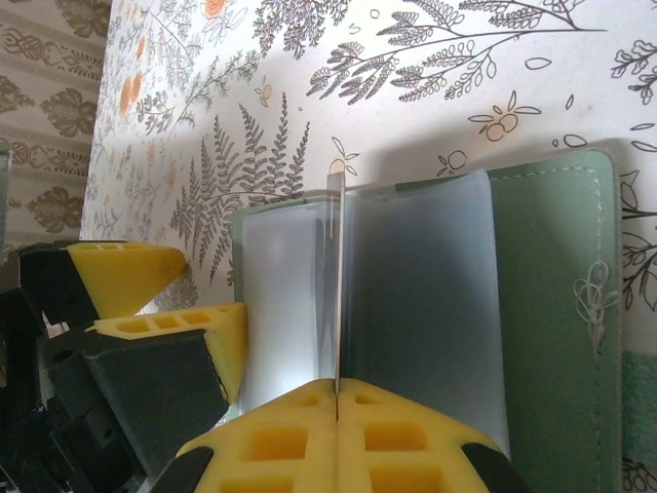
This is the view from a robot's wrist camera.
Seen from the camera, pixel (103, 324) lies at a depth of fourteen centimetres.
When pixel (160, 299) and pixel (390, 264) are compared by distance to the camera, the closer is pixel (390, 264).
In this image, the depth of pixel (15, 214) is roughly fifty-five centimetres.
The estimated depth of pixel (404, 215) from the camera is twelve centimetres.
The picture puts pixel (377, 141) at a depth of fourteen centimetres.
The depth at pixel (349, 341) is thirteen centimetres.
